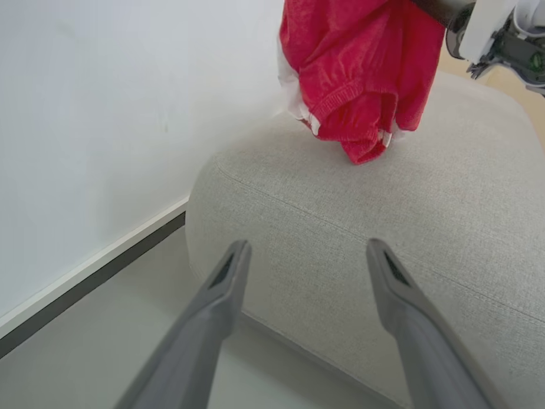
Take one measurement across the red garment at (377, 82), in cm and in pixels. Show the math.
Real size ≈ 16.0 cm
Endpoints: (299, 82), (432, 82)
Size in the image = 432 − 299 = 133 px
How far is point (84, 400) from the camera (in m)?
0.429
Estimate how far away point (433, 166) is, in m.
0.414
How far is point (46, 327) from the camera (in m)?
0.497
